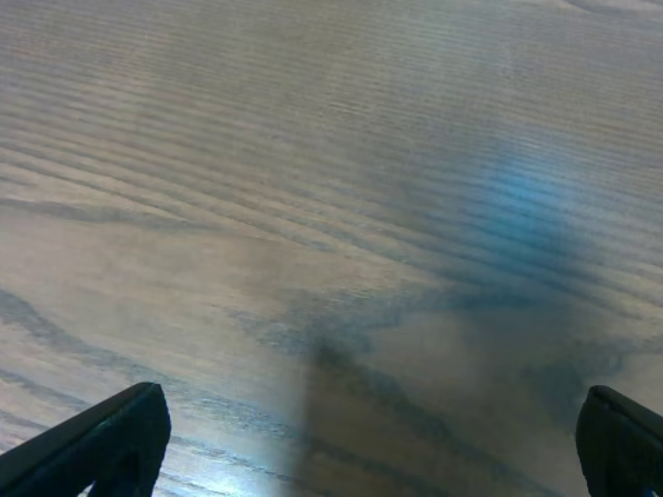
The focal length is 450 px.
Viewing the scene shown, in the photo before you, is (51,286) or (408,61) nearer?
(51,286)

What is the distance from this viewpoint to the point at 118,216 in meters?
0.216

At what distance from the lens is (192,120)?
234 millimetres

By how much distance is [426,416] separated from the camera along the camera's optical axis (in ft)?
0.556

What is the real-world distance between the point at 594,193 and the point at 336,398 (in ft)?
0.488

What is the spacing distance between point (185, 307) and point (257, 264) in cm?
3.5

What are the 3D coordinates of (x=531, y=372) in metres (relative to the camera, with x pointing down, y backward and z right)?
(0.049, -0.172, 0.079)

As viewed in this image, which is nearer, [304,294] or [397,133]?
[304,294]

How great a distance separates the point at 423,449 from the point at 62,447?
0.426ft

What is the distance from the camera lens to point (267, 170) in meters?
0.219

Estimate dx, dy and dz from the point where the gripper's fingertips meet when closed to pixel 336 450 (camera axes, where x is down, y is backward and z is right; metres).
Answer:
(0.042, -0.073, -0.005)

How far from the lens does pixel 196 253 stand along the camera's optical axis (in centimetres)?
20.5

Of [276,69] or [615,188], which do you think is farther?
[276,69]

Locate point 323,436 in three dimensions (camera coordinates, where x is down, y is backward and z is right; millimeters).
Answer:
(72, -170, -3)

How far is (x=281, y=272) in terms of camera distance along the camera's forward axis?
7.79 inches

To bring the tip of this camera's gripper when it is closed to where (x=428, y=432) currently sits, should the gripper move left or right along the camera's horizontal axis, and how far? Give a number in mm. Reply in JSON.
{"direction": "right", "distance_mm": 30}

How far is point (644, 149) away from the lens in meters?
0.205

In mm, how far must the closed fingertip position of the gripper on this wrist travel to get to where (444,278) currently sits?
106

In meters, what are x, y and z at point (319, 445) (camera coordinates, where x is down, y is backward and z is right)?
(0.074, -0.170, -0.004)

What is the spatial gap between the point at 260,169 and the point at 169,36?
10.7 centimetres

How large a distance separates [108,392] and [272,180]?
11.3cm

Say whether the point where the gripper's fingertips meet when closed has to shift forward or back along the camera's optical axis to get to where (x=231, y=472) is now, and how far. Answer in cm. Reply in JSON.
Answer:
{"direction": "forward", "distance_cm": 7.4}

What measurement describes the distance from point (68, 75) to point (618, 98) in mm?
292

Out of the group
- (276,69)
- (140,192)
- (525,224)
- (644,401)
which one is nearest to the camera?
(644,401)

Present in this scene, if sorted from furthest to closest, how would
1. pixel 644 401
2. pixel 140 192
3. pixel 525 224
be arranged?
1. pixel 140 192
2. pixel 525 224
3. pixel 644 401

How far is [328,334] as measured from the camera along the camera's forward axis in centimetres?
18.5

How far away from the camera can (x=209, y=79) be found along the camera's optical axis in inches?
9.61
